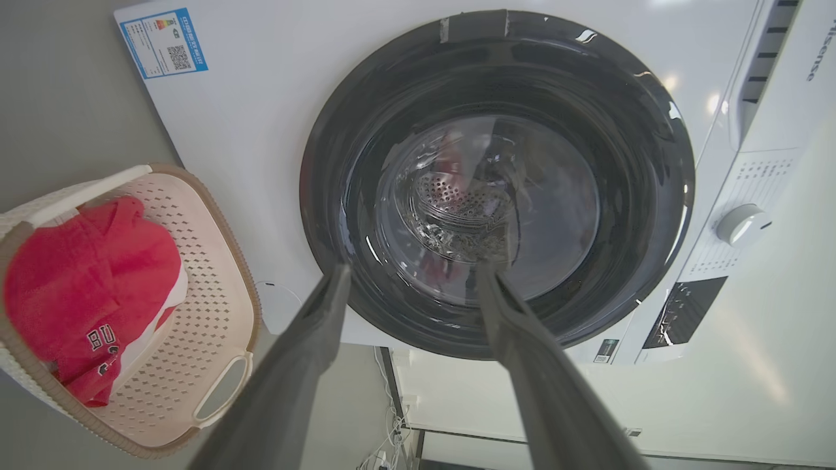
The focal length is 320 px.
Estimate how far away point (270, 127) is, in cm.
40.5
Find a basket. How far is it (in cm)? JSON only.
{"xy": [149, 422], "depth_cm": 35.3}
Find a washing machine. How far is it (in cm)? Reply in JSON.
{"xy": [562, 139], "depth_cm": 36.0}
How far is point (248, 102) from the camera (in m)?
0.392
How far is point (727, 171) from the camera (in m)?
0.350
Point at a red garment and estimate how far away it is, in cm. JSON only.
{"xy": [94, 268], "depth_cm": 29.2}
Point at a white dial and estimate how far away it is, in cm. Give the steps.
Pixel: (744, 224)
Edge pixels: (728, 243), (758, 207)
Span in the image = sqrt((758 - 728)^2 + (243 - 207)^2) = 47 px
Physical span ≈ 5.3 cm
Depth = focal length * physical span / span in the image = 320 * 5.3 / 47 = 36.1 cm
